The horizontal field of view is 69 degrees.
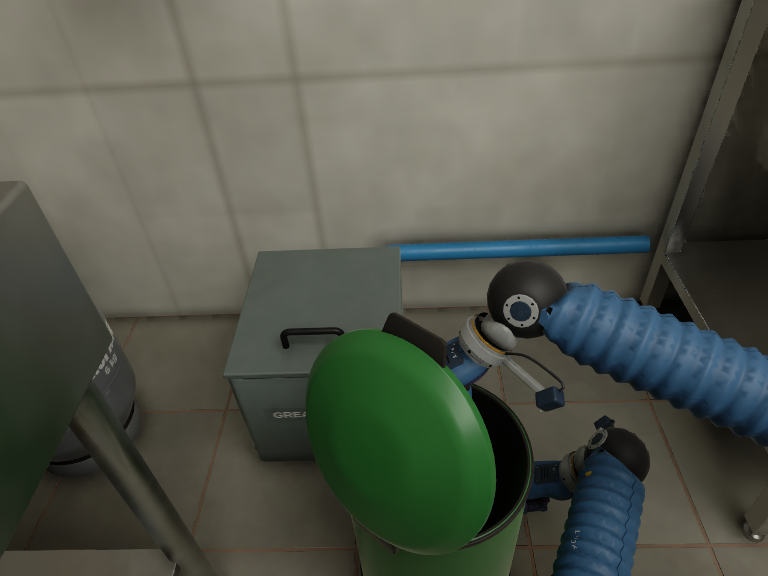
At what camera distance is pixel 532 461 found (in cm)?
70.1

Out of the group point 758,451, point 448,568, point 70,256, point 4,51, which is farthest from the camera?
point 70,256

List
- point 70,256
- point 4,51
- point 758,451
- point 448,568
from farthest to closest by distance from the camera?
point 70,256 → point 758,451 → point 4,51 → point 448,568

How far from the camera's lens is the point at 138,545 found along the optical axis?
1001 mm

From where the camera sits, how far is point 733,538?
0.951 metres

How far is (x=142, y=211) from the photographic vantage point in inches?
48.38

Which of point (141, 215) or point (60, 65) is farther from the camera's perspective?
point (141, 215)

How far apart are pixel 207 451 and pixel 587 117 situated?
100.2cm

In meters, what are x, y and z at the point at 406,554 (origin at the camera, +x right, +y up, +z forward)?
(0.027, -0.315, 0.659)

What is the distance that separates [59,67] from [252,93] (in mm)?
350

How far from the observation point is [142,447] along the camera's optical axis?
1.153 meters

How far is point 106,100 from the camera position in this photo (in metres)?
1.060

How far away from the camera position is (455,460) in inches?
20.18

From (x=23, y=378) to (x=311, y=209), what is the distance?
847 millimetres

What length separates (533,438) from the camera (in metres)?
1.117

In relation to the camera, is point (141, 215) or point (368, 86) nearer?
point (368, 86)

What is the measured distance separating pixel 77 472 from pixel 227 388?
32.7 centimetres

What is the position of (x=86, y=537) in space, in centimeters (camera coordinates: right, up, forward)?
(-54.3, -45.5, 101.7)

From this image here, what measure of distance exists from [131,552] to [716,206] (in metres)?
1.269

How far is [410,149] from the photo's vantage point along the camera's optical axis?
1.120 metres

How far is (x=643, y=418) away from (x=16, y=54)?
1.382 metres

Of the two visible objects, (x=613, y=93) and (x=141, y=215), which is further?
(x=141, y=215)

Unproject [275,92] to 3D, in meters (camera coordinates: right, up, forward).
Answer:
(-0.203, 0.367, 1.045)
